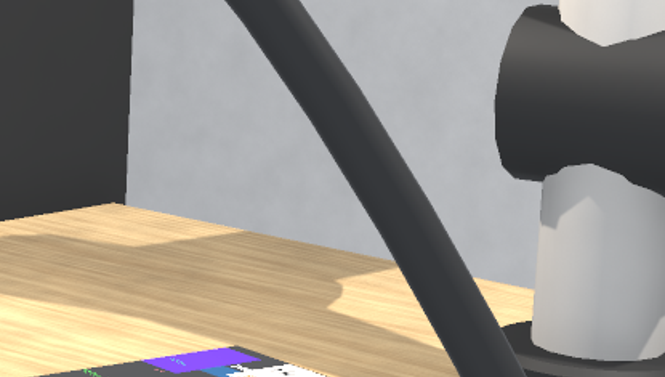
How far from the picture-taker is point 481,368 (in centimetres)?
49.1

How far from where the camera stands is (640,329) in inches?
41.31

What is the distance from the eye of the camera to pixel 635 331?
104.8 centimetres

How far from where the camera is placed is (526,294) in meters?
1.338

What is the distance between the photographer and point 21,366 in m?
1.114

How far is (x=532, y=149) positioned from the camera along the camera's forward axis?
3.424 ft
